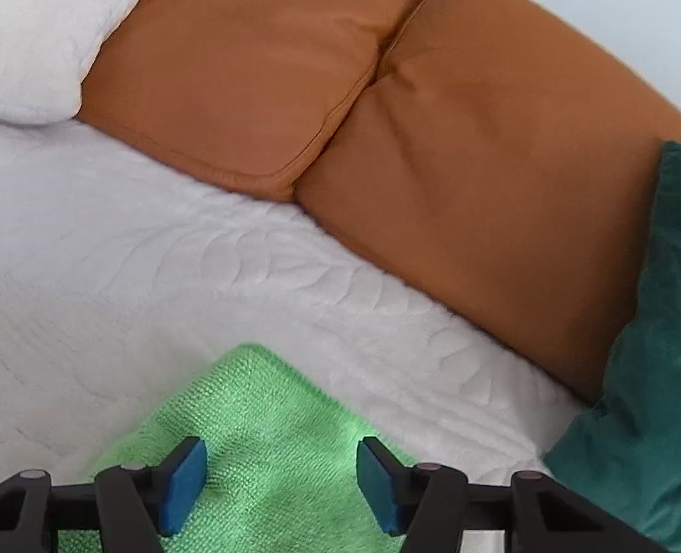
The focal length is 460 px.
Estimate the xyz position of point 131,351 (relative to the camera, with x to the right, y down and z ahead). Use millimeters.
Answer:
(-97, 34, 197)

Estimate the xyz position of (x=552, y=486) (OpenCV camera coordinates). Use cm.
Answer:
(4.8, 4.3, 8.5)

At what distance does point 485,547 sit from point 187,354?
0.169m

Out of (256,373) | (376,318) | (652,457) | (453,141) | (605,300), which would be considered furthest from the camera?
(453,141)

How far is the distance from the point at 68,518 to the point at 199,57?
47.6 cm

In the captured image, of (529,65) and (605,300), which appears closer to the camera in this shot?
(605,300)

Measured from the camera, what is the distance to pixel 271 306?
0.924 feet

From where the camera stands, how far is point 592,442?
0.835 feet

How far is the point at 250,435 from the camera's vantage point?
0.520 feet

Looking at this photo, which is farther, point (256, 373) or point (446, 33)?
point (446, 33)

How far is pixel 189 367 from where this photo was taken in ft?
0.667

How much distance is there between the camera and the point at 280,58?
0.450 metres

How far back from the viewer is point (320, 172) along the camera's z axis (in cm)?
45.6

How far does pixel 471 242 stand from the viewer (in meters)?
0.407

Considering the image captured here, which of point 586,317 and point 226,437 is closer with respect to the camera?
point 226,437

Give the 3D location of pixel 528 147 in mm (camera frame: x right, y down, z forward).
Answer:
(187, -131, 418)

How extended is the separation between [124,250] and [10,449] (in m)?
0.163

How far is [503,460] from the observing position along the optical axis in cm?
24.6

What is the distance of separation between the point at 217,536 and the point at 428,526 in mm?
83

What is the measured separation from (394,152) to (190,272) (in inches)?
9.98

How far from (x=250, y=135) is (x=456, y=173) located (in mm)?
198

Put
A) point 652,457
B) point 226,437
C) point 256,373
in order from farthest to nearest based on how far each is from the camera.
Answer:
point 652,457 → point 256,373 → point 226,437

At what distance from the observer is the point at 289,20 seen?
0.466m
